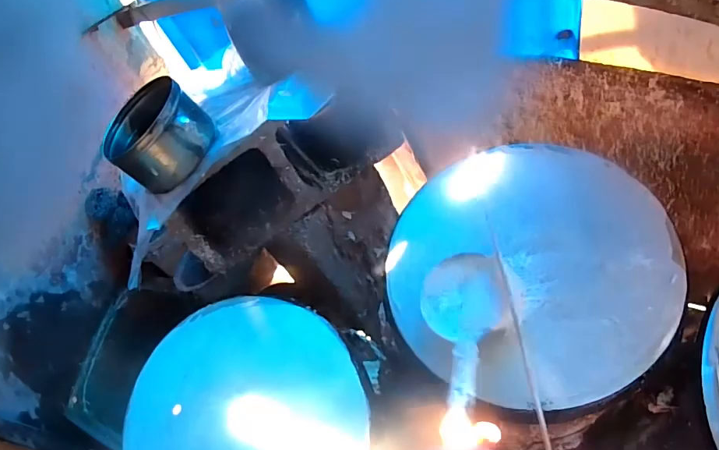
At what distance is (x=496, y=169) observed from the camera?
62.1 centimetres

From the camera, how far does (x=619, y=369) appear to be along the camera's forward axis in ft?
1.45

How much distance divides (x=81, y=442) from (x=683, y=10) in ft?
4.47

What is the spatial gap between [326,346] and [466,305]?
17.0cm

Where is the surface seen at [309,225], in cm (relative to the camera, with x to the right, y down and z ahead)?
(-7.9, -0.1, 75.1)

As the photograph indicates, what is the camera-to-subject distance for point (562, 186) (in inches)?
22.45

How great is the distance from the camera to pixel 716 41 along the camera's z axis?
0.50 metres

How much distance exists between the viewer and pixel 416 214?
2.061 ft

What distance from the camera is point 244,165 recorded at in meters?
0.73

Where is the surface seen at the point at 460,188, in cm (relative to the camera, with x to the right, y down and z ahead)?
(13.0, -4.9, 62.1)

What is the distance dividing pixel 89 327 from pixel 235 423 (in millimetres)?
637

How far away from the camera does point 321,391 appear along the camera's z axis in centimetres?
51.7

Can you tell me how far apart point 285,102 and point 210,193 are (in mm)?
227

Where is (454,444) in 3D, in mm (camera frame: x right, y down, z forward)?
(69, 163, 325)

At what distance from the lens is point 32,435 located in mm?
773

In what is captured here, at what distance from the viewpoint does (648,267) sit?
1.592 ft
